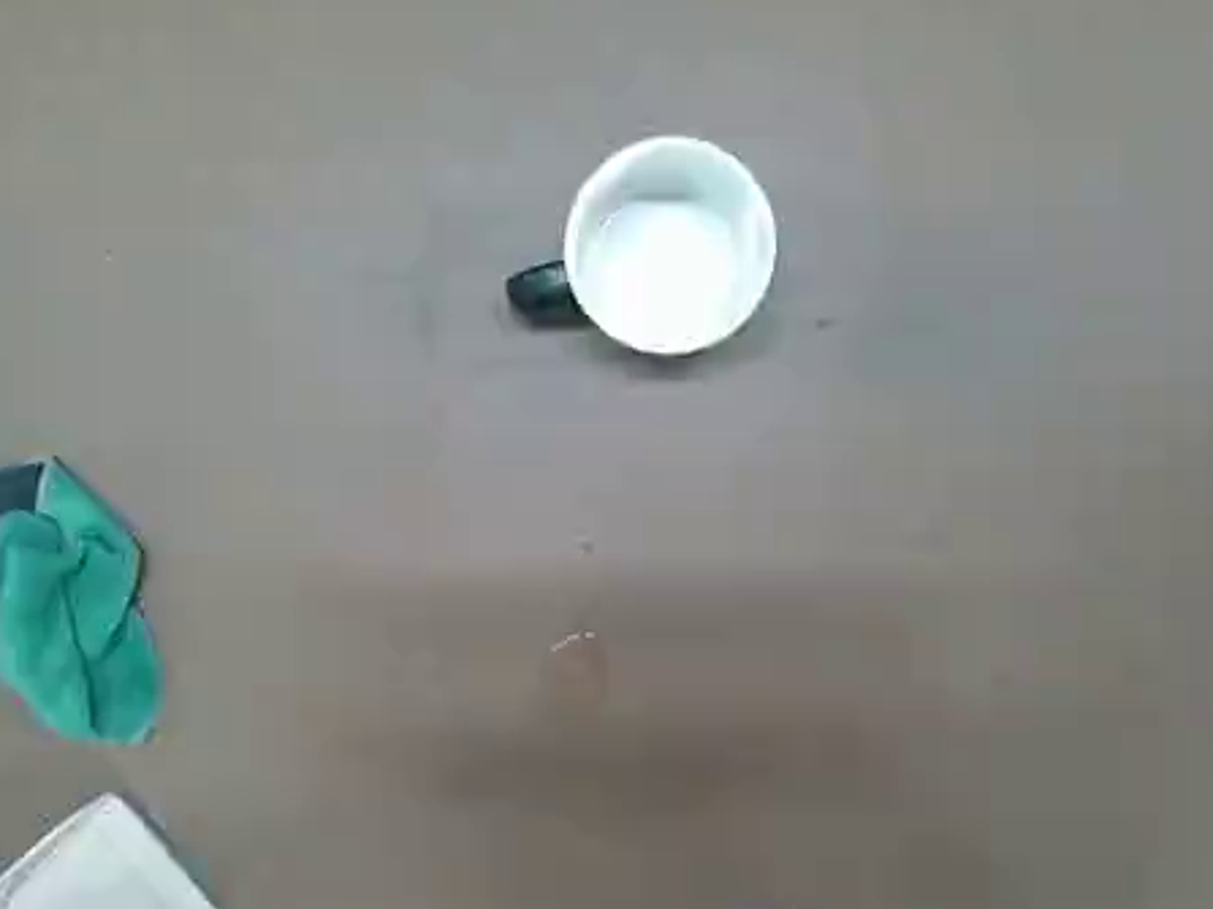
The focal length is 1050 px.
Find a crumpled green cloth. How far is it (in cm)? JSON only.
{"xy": [66, 614], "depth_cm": 56.5}
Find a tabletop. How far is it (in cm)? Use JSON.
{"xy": [989, 598], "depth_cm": 58.4}
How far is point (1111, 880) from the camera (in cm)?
61.6
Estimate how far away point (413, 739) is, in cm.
60.8
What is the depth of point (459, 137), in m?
0.54
